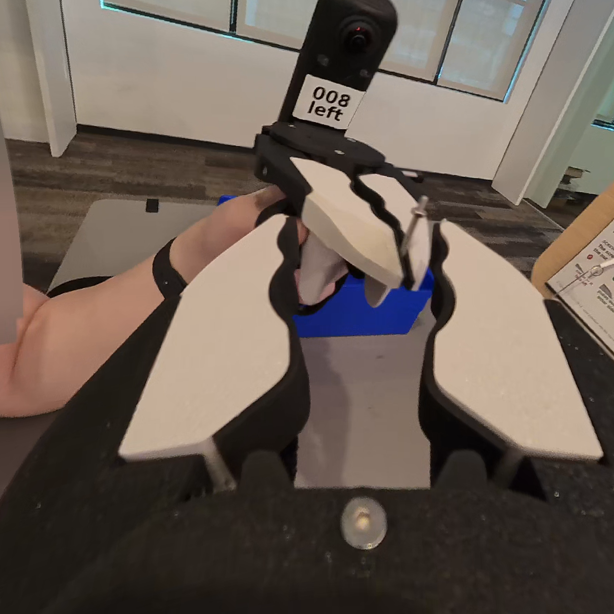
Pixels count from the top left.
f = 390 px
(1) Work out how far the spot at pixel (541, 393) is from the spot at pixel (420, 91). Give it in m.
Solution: 3.270 meters.
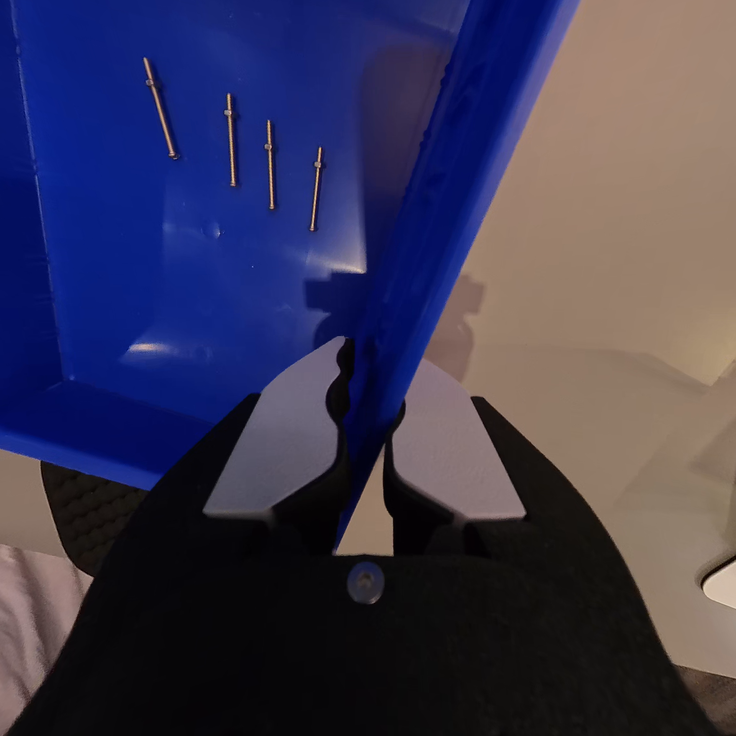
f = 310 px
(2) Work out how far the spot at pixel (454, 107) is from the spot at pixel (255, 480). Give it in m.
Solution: 0.125 meters.
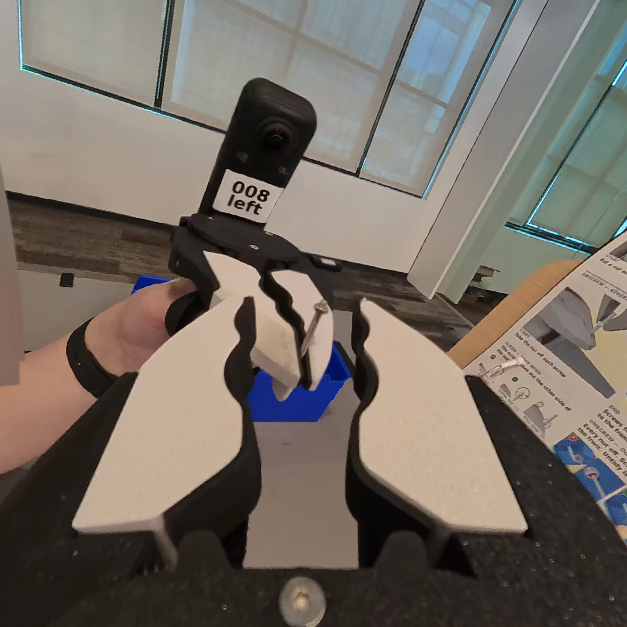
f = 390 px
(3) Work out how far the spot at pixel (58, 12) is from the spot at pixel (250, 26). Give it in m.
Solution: 1.050 meters.
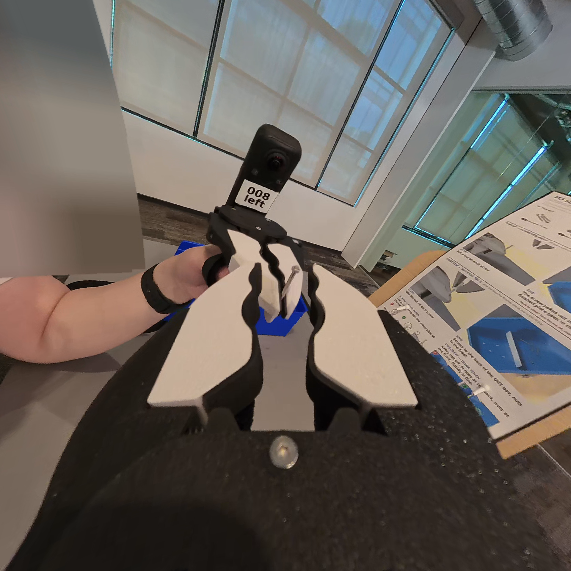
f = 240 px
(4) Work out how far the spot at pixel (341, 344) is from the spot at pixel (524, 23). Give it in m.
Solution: 3.554 meters.
